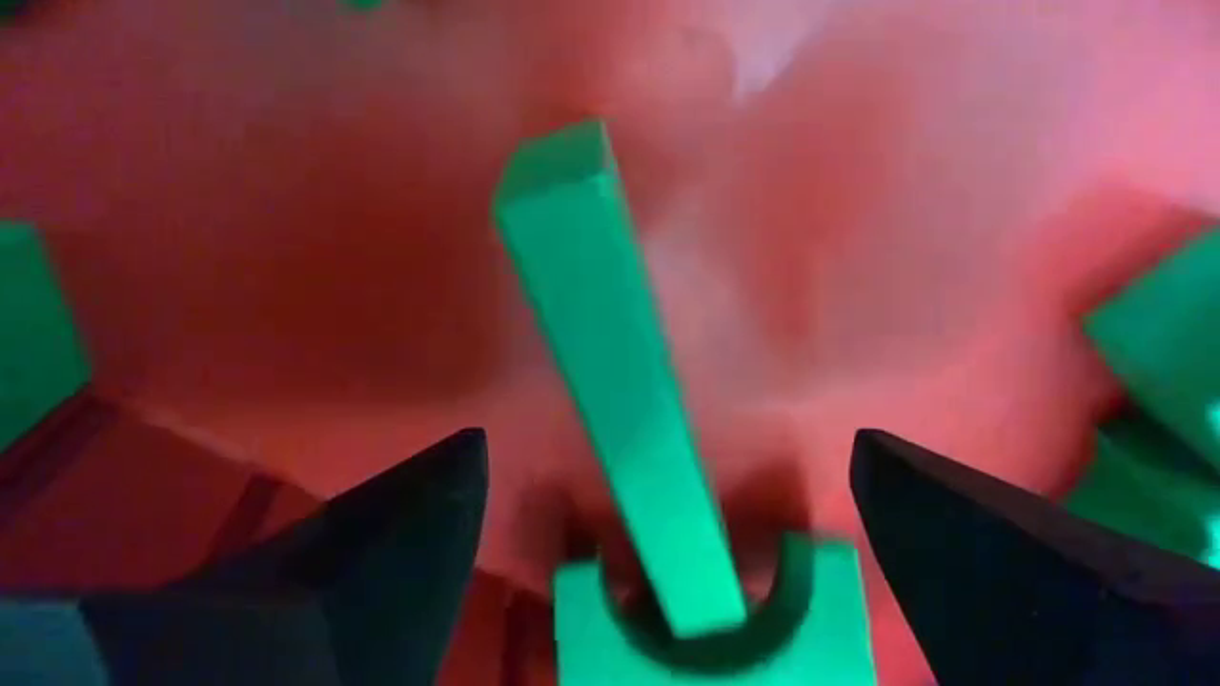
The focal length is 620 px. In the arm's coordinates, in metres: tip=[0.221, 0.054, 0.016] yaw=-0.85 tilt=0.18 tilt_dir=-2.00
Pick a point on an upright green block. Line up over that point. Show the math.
Upright green block: at (614, 408)
Going straight down, the gripper lands at: (672, 457)
Offset right in the image ≈ -0.010 m
Offset up in the image ≈ 0.017 m
Image right, in the arm's axes = (cos(yaw), sin(yaw)) = (cos(-0.85), sin(-0.85)) = (0.660, -0.751)
Image up, in the arm's axes = (-sin(yaw), cos(yaw)) = (0.751, 0.660)
Move = offset right * image right + offset up * image up = -0.010 * (0.660, -0.751) + 0.017 * (0.751, 0.660) = (0.006, 0.019) m
Goal = tip + move = (0.221, 0.054) + (0.006, 0.019) = (0.227, 0.073) m
Distance to move = sqrt(0.006^2 + 0.019^2) = 0.01992 m
Lined up already (within 0.02 m)? 0.01992 < 0.02, so yes
